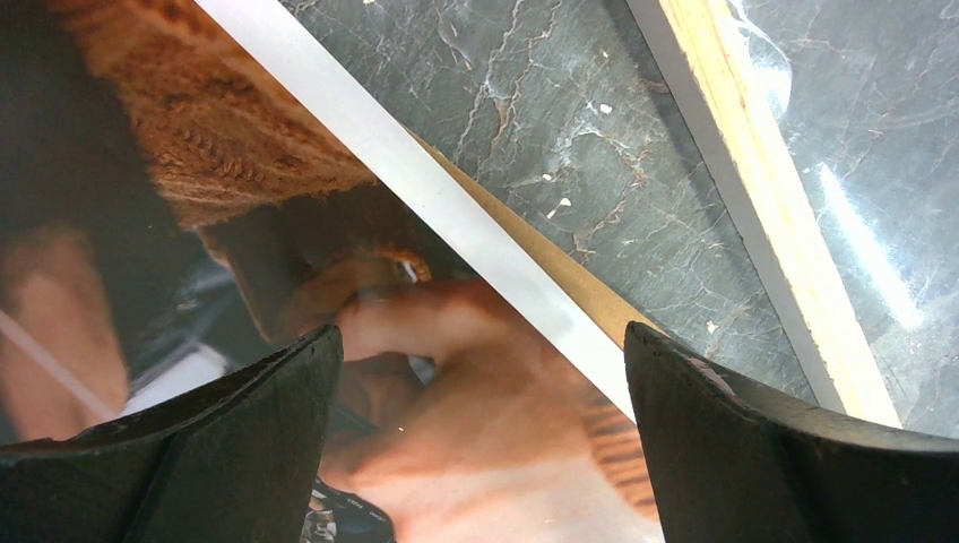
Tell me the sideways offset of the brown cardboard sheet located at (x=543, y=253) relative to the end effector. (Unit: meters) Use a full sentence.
To line the gripper up with the brown cardboard sheet located at (x=543, y=253), it needs to move 0.021 meters right.
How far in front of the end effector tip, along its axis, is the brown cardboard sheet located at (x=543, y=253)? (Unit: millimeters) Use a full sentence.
The along-axis distance from the fingertips to the brown cardboard sheet located at (x=543, y=253) works out to 29 millimeters.
